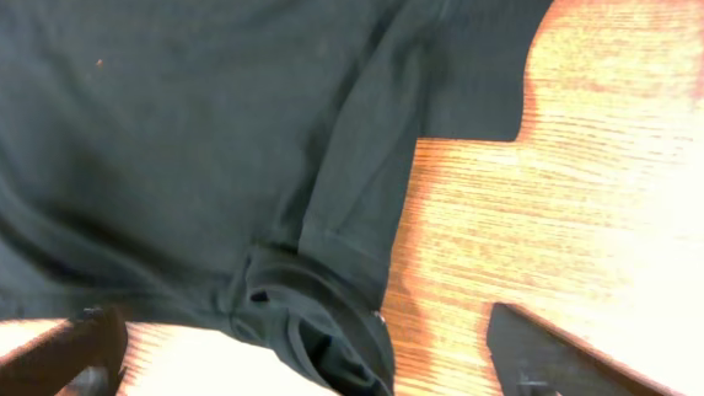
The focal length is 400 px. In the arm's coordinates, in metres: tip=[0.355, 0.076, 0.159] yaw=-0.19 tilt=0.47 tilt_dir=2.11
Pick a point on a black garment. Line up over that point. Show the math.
Black garment: at (187, 100)
Spot straight below the gripper: (399, 210)
Offset right in the image ≈ -0.165 m
Offset up in the image ≈ 0.072 m
Image right, in the arm's axes = (cos(yaw), sin(yaw)) = (cos(-0.19), sin(-0.19)) = (0.982, -0.189)
Image up, in the arm's axes = (-sin(yaw), cos(yaw)) = (0.189, 0.982)
Move = offset right × image right + offset up × image up = -0.165 × (0.982, -0.189) + 0.072 × (0.189, 0.982) = (-0.148, 0.102) m
Target = tip + move = (0.355, 0.076) + (-0.148, 0.102) = (0.207, 0.178) m
Length of the move = √((-0.148)² + 0.102²) = 0.180 m
Lined up before moving (within 0.02 m)? 0.180 ≥ 0.02, so no
